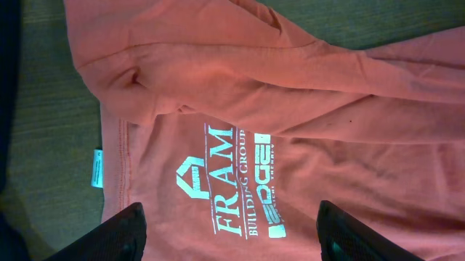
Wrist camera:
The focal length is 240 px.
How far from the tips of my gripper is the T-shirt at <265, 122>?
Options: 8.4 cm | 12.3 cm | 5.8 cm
12.3 cm

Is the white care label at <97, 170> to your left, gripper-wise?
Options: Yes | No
Yes

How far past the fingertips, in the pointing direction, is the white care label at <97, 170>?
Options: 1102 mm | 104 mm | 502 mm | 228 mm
104 mm

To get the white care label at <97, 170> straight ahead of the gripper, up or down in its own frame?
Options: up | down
down

